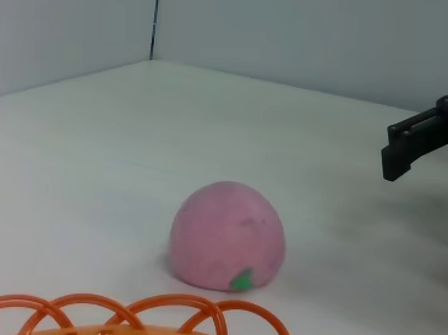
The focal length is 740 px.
the peach est. width:
6.0 centimeters
